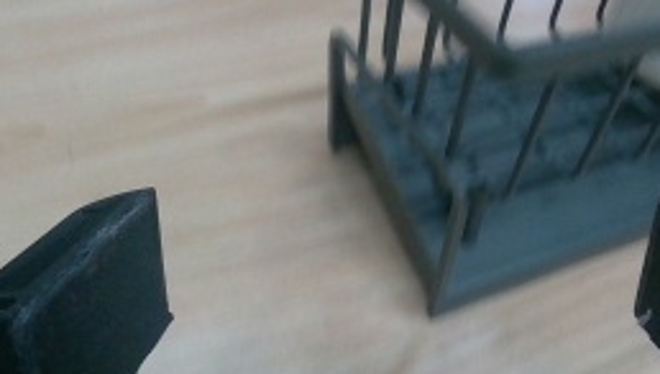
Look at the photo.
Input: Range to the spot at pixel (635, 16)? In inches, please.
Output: approximately 7.9 inches
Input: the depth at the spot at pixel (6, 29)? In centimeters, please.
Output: approximately 30.7 centimeters
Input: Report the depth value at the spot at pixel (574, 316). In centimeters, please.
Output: approximately 19.1 centimeters
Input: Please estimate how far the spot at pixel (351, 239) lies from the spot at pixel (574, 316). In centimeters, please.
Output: approximately 8.5 centimeters
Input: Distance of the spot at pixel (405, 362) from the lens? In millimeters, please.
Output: approximately 178 millimeters
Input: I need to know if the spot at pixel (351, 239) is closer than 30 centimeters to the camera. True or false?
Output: true
